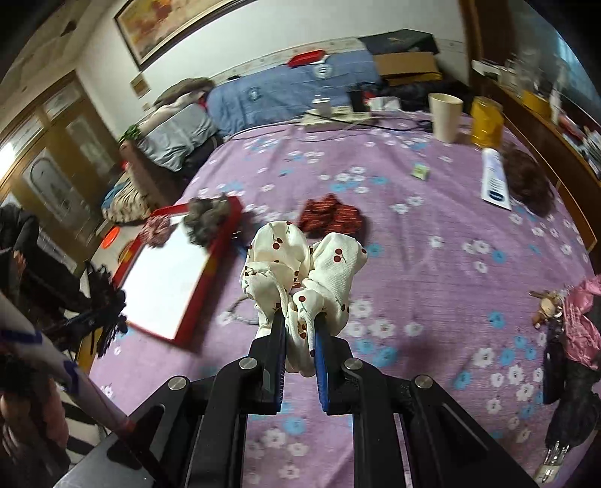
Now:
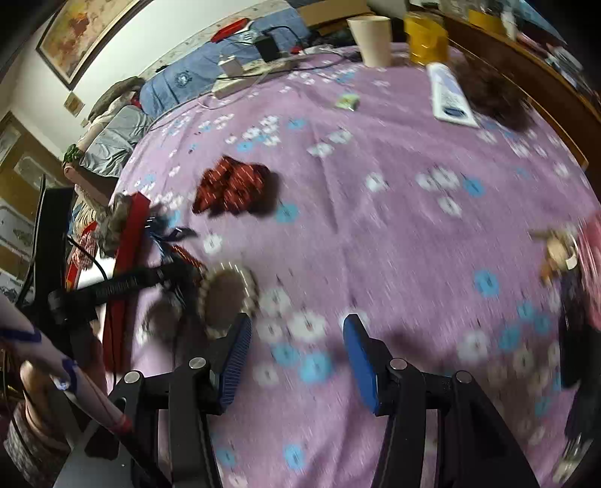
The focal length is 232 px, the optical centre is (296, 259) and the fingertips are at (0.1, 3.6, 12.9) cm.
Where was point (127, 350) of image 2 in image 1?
[203, 329]
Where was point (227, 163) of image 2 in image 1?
[332, 200]
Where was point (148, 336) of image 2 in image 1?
[232, 320]
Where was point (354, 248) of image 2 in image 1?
[418, 283]
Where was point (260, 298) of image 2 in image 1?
[350, 306]
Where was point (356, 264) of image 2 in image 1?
[418, 294]
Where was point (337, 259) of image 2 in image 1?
[407, 288]
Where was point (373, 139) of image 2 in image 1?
[437, 208]
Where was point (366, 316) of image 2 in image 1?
[422, 328]
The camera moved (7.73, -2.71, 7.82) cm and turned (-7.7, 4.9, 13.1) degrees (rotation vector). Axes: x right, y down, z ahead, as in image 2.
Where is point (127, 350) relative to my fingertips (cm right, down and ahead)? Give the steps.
Match in image 1: (203, 329)
Lens distortion: too large to triangulate
Depth ≈ 22.1 cm
Right of the camera ≈ -21.7 cm
Down from the camera ≈ 11.7 cm
Offset = (right, down, depth) − fingertips = (-21.7, 11.7, 22.1) − (0.1, 3.6, 12.9) = (-21.8, 8.1, 9.2) cm
If I closed now, would that point be between the fingertips? no
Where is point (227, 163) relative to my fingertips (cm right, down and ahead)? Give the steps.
Match in image 1: (332, 200)
Lens distortion: too large to triangulate
Depth ≈ 23.6 cm
Right of the camera ≈ -7.8 cm
Down from the camera ≈ -10.8 cm
Offset = (right, down, depth) − fingertips = (-7.8, -10.8, 23.6) − (0.1, 3.6, 12.9) = (-7.9, -14.4, 10.7) cm
If I closed now, would that point be between the fingertips? no
